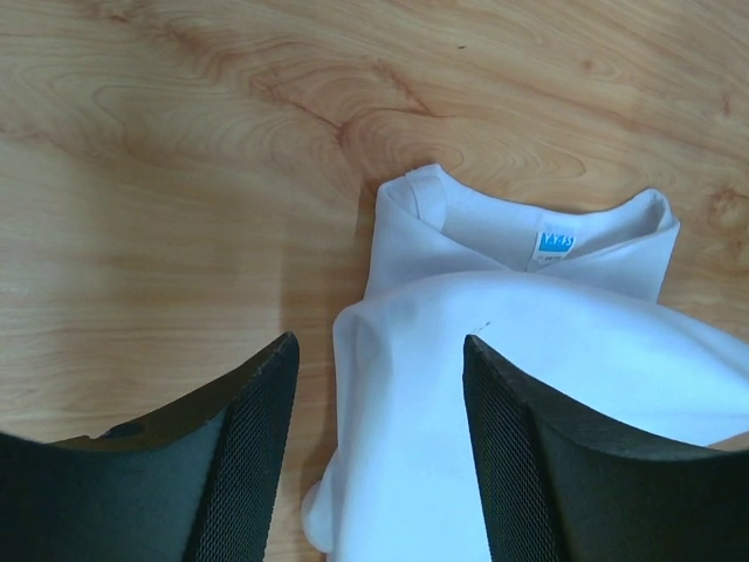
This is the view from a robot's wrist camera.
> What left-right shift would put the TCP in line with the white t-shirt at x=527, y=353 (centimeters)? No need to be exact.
Right 6 cm.
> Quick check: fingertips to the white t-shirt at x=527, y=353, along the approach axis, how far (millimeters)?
Around 19 mm.
